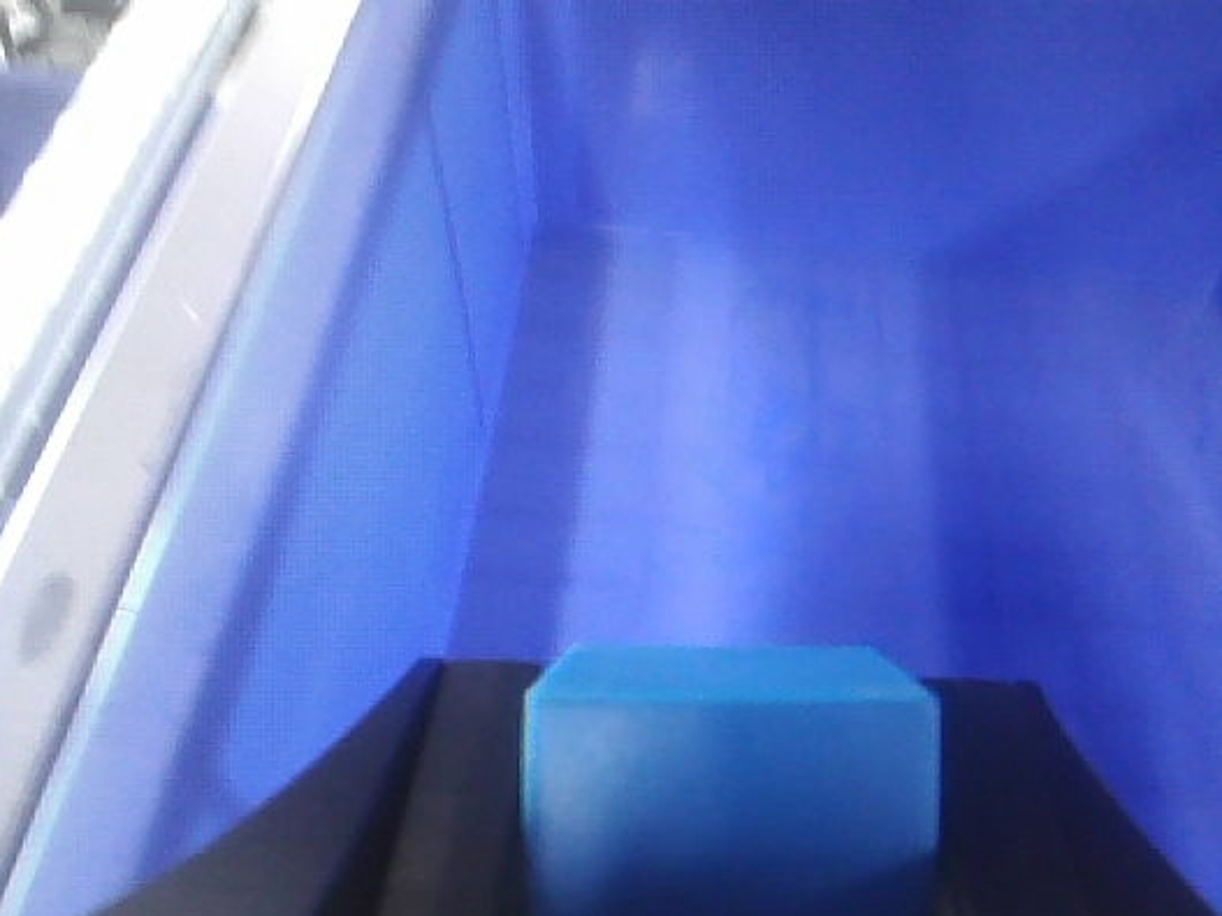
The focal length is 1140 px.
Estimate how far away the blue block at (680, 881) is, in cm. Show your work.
Physical size ≈ 3.3 cm
Edge pixels: (532, 881), (937, 881)
Size in pixels = 937 − 532 = 405 px
Distance from the camera = focal length × physical size / size in pixels = 1140 × 3.3 / 405 = 9.3 cm
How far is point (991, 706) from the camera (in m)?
0.110
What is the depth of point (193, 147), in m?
0.517
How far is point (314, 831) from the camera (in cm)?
8.3
